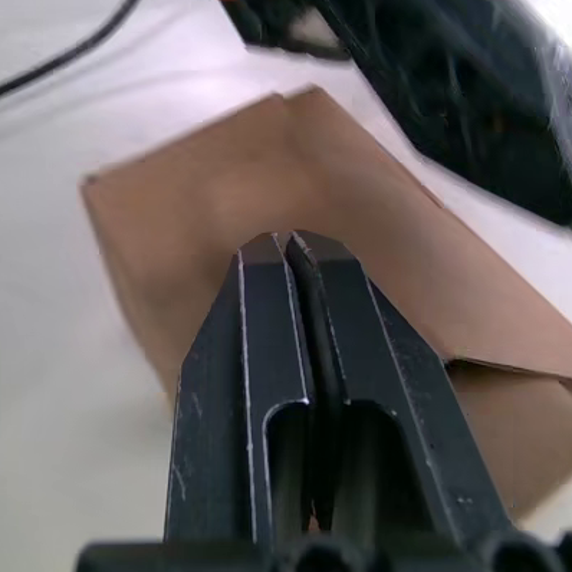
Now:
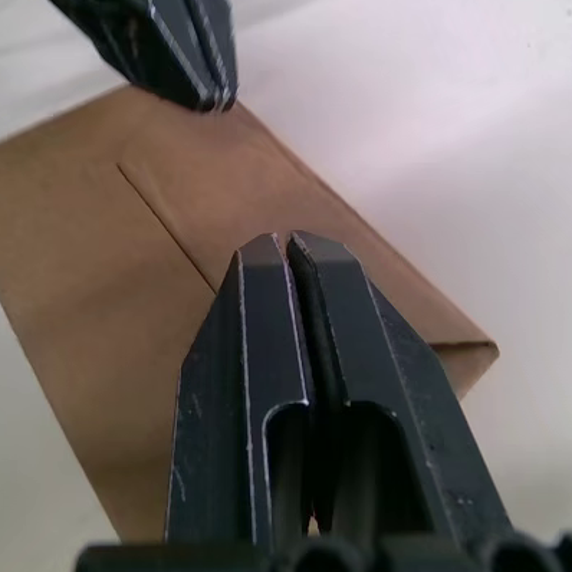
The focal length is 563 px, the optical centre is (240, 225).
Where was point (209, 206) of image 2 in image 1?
hidden
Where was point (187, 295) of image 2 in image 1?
hidden
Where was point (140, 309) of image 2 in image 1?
hidden
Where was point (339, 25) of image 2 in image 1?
hidden
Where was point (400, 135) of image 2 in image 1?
hidden
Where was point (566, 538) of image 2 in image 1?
on the gripper
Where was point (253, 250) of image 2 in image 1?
on the gripper
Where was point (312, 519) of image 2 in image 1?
on the gripper
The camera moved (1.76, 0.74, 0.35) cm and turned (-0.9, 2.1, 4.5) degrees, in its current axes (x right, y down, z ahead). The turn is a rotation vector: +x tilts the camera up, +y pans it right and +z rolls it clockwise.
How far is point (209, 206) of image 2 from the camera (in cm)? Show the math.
Match in image 1: hidden, so can't triangulate
Depth ≈ 12.2 cm
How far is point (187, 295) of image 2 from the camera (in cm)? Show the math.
Match in image 1: hidden, so can't triangulate
Depth ≈ 11.0 cm
